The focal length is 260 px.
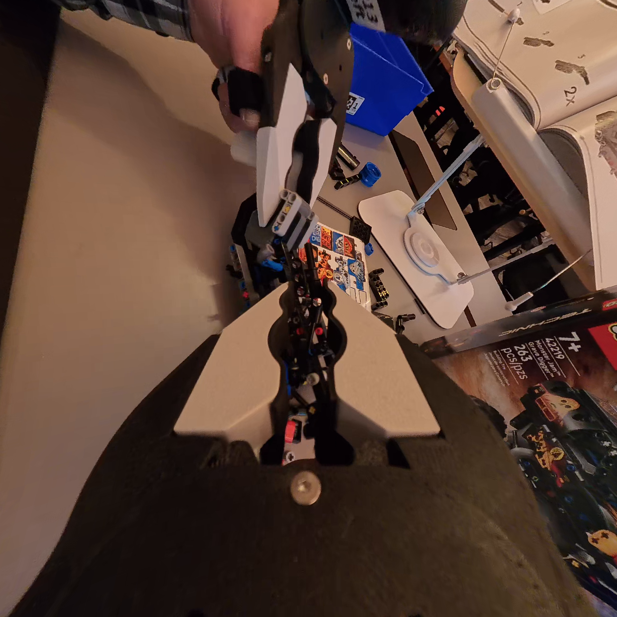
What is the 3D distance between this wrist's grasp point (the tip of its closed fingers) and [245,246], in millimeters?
82

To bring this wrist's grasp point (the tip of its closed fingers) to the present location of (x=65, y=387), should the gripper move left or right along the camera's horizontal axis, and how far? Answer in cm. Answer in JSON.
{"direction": "left", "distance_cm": 14.0}

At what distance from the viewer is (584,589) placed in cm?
20.8

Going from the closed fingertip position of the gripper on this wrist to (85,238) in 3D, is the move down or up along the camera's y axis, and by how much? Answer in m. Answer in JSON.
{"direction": "up", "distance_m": 0.035}

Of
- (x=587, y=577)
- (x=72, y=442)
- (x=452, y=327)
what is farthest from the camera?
(x=452, y=327)

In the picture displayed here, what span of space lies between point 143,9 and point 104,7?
0.042 metres

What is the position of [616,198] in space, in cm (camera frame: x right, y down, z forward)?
(26.2, -9.4, 22.0)

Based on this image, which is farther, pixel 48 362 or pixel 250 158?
pixel 250 158

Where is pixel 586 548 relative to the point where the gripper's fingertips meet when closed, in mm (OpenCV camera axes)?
(214, 201, 48)

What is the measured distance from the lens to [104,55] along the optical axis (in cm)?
25.3

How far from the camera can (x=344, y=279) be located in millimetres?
304

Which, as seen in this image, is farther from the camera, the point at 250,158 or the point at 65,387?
the point at 250,158

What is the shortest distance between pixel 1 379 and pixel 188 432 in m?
0.153

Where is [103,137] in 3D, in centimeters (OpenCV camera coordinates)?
(-17.4, -14.5, 22.0)

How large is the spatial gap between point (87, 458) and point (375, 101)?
1.884 feet

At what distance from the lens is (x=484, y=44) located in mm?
275

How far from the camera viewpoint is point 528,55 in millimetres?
256

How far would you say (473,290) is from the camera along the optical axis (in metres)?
0.449

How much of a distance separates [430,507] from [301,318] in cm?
10.8

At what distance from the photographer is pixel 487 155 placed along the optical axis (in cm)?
155.1

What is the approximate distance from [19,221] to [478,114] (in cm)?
41.4

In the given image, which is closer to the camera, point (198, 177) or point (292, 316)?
point (292, 316)

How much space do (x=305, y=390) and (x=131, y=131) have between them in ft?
0.905

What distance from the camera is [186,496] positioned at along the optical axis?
48mm

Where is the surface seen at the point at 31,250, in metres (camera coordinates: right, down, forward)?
(-0.177, -0.037, 0.165)

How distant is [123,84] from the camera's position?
0.825 feet

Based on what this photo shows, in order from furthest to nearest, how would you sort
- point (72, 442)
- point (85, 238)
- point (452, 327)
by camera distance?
point (452, 327) → point (85, 238) → point (72, 442)
